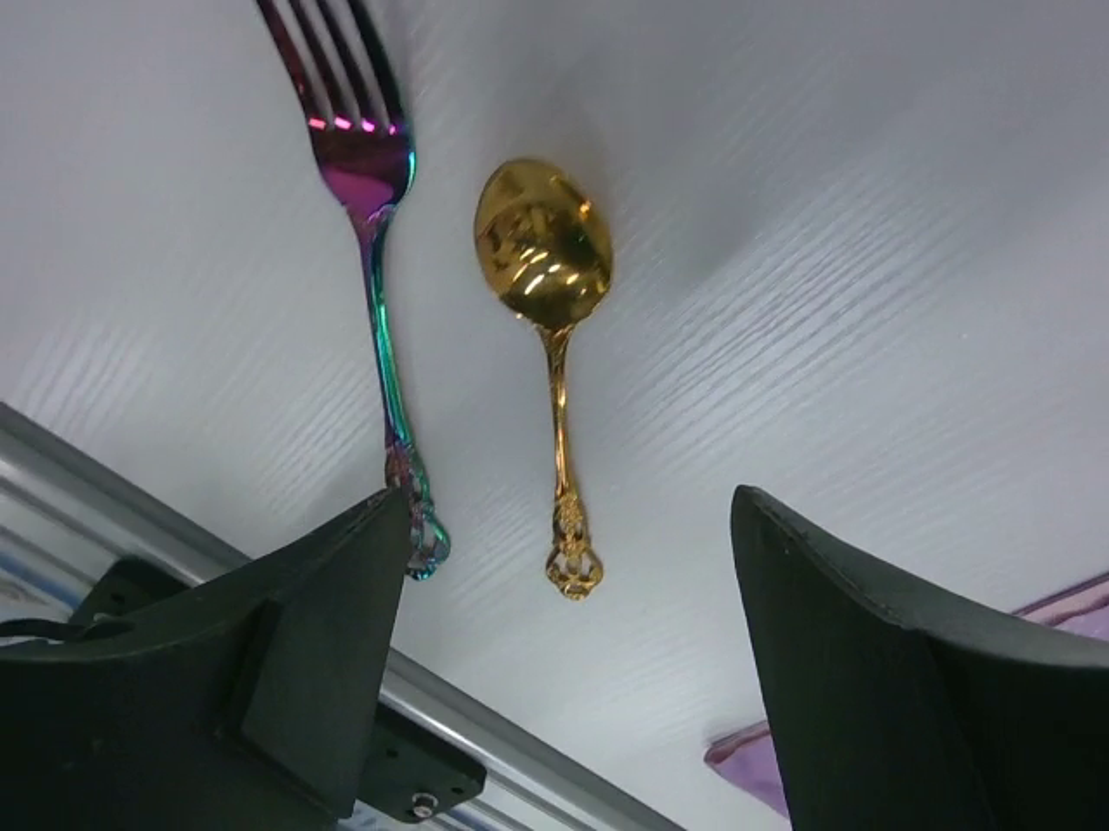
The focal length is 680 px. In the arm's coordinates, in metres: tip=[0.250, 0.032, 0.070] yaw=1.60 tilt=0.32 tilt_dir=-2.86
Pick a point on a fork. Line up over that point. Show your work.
Fork: pixel (364, 148)
Spot straight below the gripper: (587, 372)
Error right in the image ≈ -0.056 m
Error up in the image ≈ 0.064 m
Image right, in the arm's axes = (cos(yaw), sin(yaw)) = (cos(1.60), sin(1.60)) = (-0.029, 1.000)
Image up, in the arm's axes = (-sin(yaw), cos(yaw)) = (-1.000, -0.029)
Move = error right * image right + error up * image up = -0.056 * (-0.029, 1.000) + 0.064 * (-1.000, -0.029) = (-0.062, -0.058) m
Target = tip + move = (0.250, 0.032) + (-0.062, -0.058) = (0.188, -0.026) m
Distance to move = sqrt((-0.062)^2 + (-0.058)^2) = 0.085 m
Lined up before moving (within 0.02 m)? 0.085 >= 0.02, so no
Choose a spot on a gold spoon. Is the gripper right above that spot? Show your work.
Gold spoon: pixel (541, 234)
Spot straight below the gripper: (587, 372)
Error right in the image ≈ -0.010 m
Error up in the image ≈ 0.046 m
Image right, in the arm's axes = (cos(yaw), sin(yaw)) = (cos(1.60), sin(1.60)) = (-0.029, 1.000)
Image up, in the arm's axes = (-sin(yaw), cos(yaw)) = (-1.000, -0.029)
Move = error right * image right + error up * image up = -0.010 * (-0.029, 1.000) + 0.046 * (-1.000, -0.029) = (-0.046, -0.011) m
Target = tip + move = (0.250, 0.032) + (-0.046, -0.011) = (0.204, 0.021) m
Distance to move = sqrt((-0.046)^2 + (-0.011)^2) = 0.047 m
Lined up (within 0.02 m)? 0.047 >= 0.02, so no
